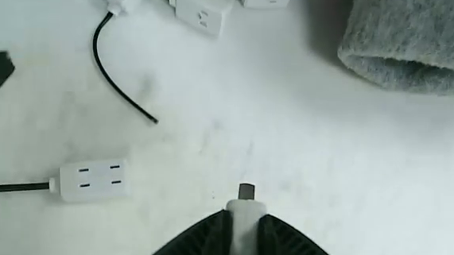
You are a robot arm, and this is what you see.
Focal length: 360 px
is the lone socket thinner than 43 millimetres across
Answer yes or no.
yes
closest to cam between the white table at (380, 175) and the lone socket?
the lone socket
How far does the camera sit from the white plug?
130 millimetres
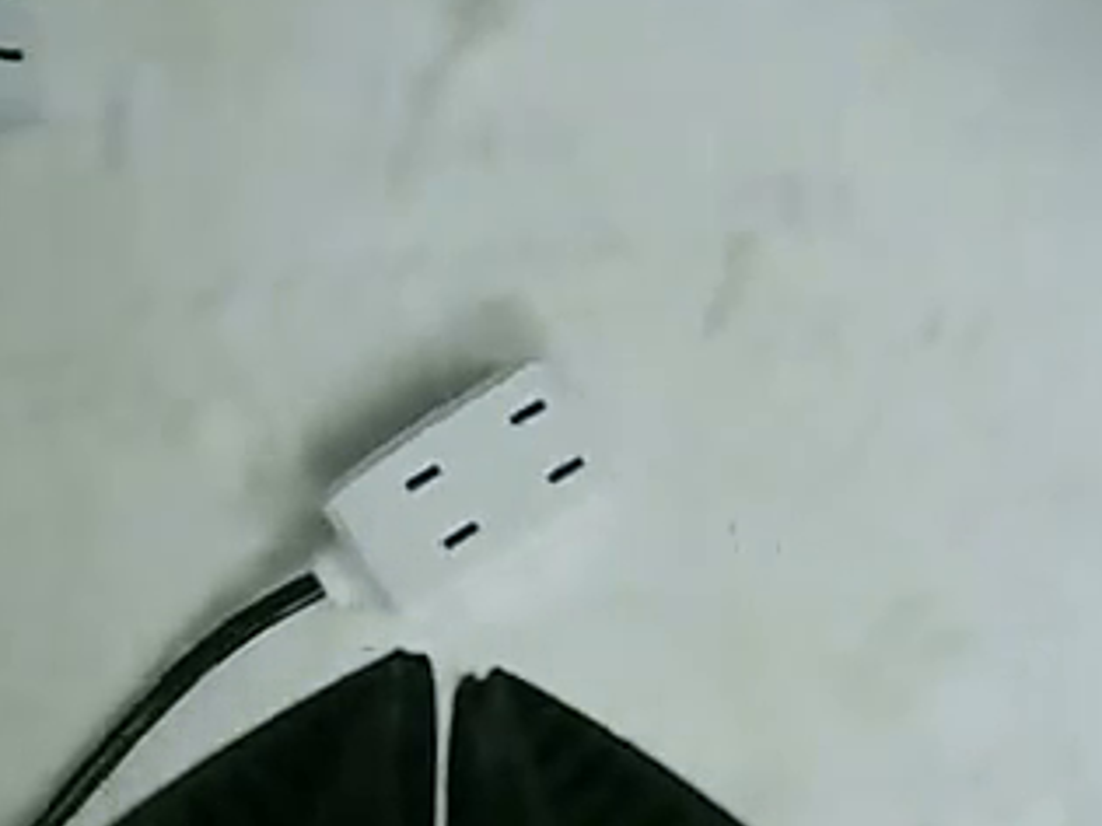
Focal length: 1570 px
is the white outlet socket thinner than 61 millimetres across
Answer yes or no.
yes
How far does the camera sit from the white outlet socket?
284 millimetres
